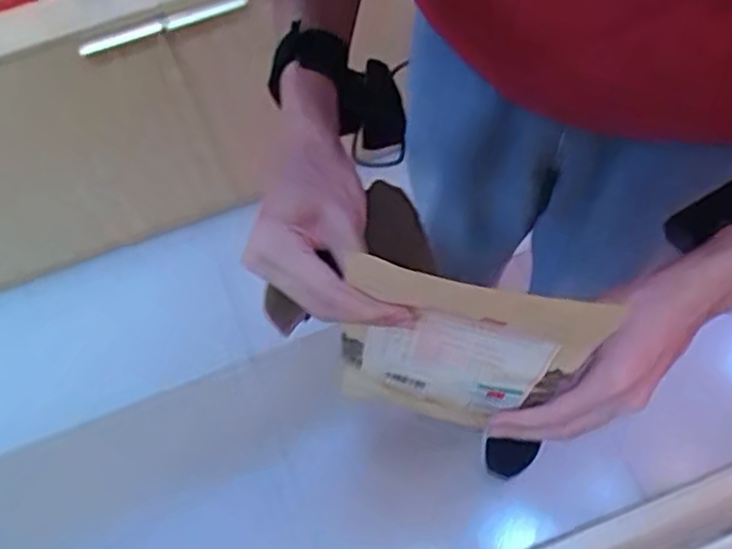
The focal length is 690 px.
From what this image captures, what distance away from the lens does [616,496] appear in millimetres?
1923

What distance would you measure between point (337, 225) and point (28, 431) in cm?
171.3

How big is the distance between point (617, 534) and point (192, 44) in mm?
1075

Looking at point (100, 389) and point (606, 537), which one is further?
point (100, 389)

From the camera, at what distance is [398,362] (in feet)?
1.437

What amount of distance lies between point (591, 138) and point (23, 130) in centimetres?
111.0

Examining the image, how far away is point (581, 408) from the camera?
434 millimetres

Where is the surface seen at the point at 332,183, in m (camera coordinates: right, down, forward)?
(-0.019, -0.053, 0.401)

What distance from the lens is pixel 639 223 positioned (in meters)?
0.640

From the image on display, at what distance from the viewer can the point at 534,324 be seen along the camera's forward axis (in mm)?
354

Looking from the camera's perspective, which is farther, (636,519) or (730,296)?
(636,519)

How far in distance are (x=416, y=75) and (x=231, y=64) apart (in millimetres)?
474

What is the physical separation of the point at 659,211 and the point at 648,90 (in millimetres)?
167

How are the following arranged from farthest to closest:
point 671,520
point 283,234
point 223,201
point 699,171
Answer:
point 223,201
point 671,520
point 699,171
point 283,234

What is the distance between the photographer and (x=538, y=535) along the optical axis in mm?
1926

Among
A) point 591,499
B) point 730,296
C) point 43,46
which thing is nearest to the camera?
point 730,296

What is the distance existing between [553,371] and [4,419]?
1.696m

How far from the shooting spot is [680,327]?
44.1 centimetres

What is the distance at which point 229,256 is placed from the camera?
200.1cm

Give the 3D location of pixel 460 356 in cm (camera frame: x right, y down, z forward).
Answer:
(5.8, 5.0, 41.8)

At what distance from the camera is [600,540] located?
47.14 inches

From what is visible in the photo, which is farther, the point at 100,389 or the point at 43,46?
the point at 100,389

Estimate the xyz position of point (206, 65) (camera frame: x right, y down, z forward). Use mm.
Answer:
(-244, -320, 1049)
